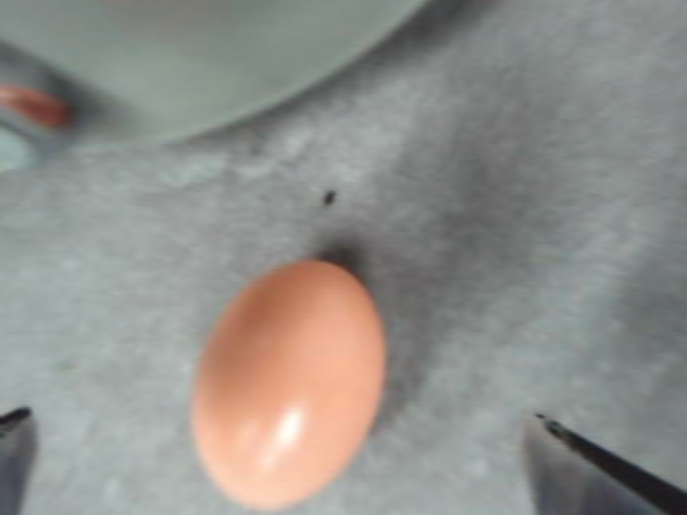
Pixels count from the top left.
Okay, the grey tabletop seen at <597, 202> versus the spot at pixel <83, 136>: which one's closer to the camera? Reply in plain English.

Between the grey tabletop seen at <597, 202> and the spot at pixel <83, 136>, the one that comes first in depth is the spot at pixel <83, 136>.

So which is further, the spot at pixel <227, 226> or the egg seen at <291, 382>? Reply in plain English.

Of the spot at pixel <227, 226> and the egg seen at <291, 382>, the camera is farther from the spot at pixel <227, 226>.

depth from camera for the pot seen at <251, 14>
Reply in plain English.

From the lens, the pot seen at <251, 14> is about 4.3 inches away.

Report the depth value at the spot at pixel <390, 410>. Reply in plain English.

Along the camera's viewing axis, the spot at pixel <390, 410> is 7.1 inches out.

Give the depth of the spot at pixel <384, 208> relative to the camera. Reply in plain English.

The distance from the camera to the spot at pixel <384, 208> is 7.2 inches.

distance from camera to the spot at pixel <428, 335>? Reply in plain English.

Along the camera's viewing axis, the spot at pixel <428, 335> is 7.1 inches out.

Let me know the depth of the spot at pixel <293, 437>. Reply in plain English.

The spot at pixel <293, 437> appears at a camera distance of 5.8 inches.

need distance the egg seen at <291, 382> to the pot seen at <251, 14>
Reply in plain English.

The segment joining the egg seen at <291, 382> and the pot seen at <251, 14> has a length of 2.9 inches.

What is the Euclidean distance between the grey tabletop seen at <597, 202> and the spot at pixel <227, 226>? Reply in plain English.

Straight-line distance, the grey tabletop seen at <597, 202> to the spot at pixel <227, 226>: 3.7 inches.

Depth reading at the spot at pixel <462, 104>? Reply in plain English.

From the viewpoint of this photo, the spot at pixel <462, 104> is 7.2 inches away.

